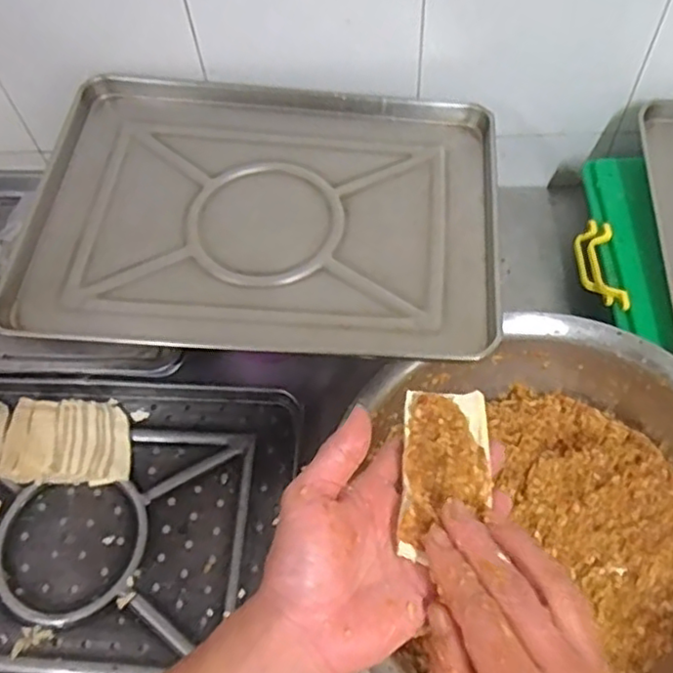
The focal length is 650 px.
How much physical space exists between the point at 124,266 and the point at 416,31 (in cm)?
47.9

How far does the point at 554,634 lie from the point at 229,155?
718 millimetres

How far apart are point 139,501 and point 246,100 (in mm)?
580

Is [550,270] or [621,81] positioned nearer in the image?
[621,81]

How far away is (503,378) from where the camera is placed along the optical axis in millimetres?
853

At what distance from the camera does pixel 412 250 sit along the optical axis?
79.8 cm

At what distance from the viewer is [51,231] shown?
81.8 centimetres

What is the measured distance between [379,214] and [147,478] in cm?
46.2

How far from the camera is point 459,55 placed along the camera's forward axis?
90.7cm

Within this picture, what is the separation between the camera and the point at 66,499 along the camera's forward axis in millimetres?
861

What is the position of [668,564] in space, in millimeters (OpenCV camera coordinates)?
(369, 253, 748)

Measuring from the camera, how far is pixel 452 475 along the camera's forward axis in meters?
0.421

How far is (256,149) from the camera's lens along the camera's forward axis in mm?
888

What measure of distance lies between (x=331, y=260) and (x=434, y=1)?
14.23 inches

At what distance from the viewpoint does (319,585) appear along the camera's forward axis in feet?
1.227

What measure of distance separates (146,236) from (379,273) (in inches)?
11.71

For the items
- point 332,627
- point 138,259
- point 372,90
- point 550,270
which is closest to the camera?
point 332,627

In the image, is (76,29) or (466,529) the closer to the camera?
(466,529)

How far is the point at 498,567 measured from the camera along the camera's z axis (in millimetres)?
363

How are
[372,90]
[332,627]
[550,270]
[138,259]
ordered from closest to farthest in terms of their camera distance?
[332,627]
[138,259]
[372,90]
[550,270]

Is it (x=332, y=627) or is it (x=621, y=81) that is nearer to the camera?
(x=332, y=627)

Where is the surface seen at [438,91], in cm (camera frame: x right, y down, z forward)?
(14.8, -35.7, 94.7)

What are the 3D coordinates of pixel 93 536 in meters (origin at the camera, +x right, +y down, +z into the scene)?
(-0.309, 0.254, 0.832)
